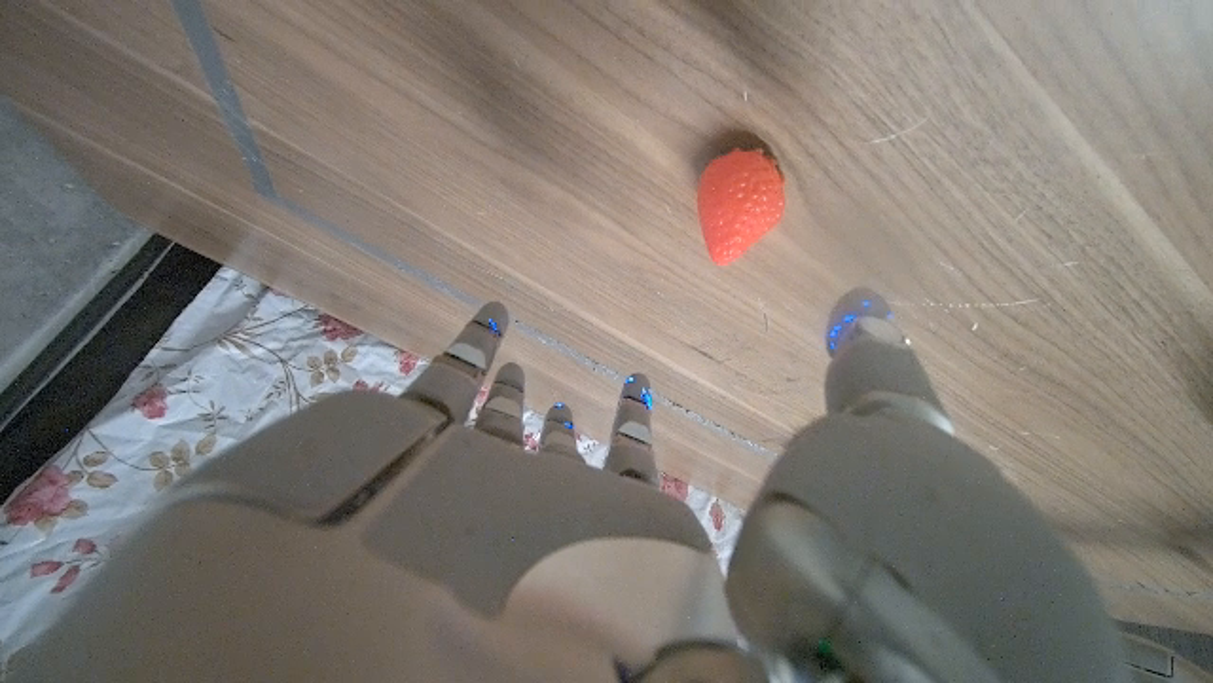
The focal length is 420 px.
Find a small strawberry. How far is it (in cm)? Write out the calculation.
Position in the image: (740, 181)
Endpoints: (700, 214), (783, 194)
Apparent span = √((783 - 700)² + (214 - 194)²) = 85 px
Physical span ≈ 3.5 cm
Distance from the camera = focal length × physical span / apparent span = 420 × 3.5 / 85 = 17.3 cm
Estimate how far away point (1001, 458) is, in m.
0.358
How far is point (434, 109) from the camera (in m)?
0.231
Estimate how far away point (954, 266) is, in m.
0.215
